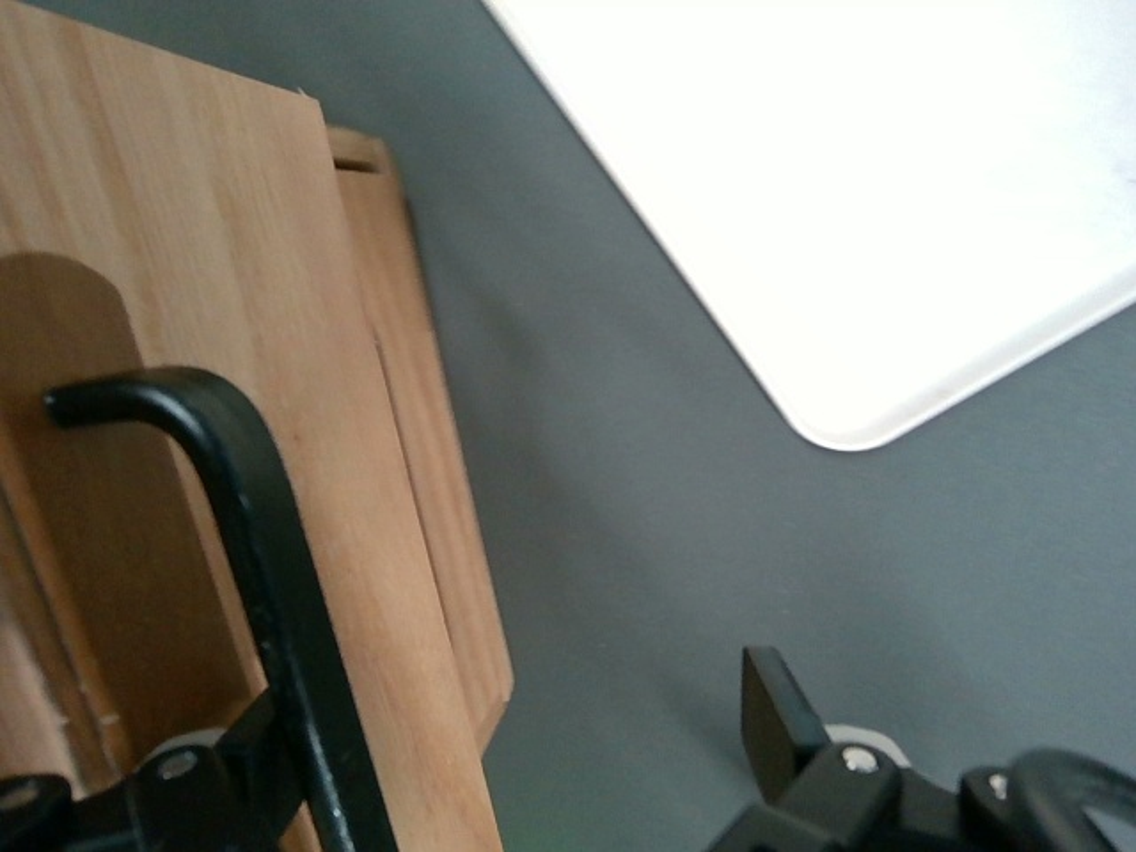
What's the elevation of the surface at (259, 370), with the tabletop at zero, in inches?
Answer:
8.4 inches
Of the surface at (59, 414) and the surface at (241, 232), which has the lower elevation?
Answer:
the surface at (241, 232)
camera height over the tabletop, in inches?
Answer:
14.3 inches
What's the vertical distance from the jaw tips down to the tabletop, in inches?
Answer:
9.3 inches
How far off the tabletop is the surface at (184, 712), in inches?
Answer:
10.6 inches
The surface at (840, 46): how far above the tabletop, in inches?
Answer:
0.0 inches
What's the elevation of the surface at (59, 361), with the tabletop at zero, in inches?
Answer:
10.4 inches
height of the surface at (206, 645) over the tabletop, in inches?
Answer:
10.2 inches
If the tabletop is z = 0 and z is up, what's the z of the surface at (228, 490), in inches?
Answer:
10.9 inches
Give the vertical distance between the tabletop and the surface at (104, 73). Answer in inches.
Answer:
9.1 inches
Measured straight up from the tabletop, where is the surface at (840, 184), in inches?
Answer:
0.0 inches
